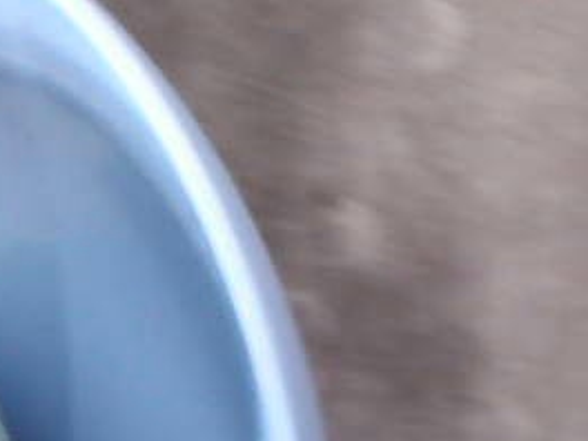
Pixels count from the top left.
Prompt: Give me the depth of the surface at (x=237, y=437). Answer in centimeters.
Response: 13.8

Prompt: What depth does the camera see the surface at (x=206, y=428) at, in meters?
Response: 0.143

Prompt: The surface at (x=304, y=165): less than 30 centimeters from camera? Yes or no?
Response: Yes.

